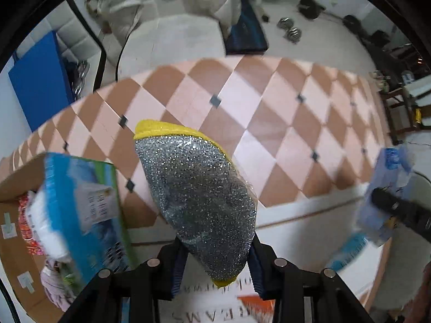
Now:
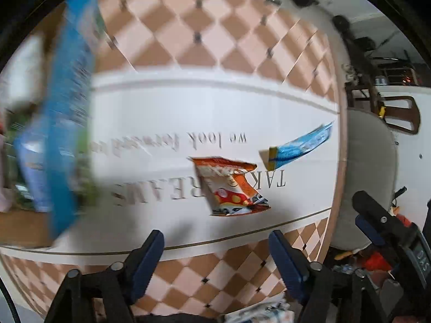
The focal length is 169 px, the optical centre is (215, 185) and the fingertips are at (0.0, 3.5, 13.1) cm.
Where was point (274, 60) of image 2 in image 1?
[320, 164]
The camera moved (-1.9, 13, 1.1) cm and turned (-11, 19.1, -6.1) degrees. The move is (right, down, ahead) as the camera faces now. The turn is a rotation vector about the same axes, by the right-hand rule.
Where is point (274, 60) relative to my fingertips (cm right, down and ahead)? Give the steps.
In image 1: (320, 164)
Lens distortion: too large to triangulate
Depth ~ 18.4 cm
Right of the camera ~ 8.5 cm
Down from the camera ~ -18.0 cm
Offset = (right, down, depth) - fingertips = (8.5, -18.0, 18.4) - (0.0, 3.5, 13.1) = (8.5, -21.5, 5.3) cm
Is that point where the fingertips would close? no
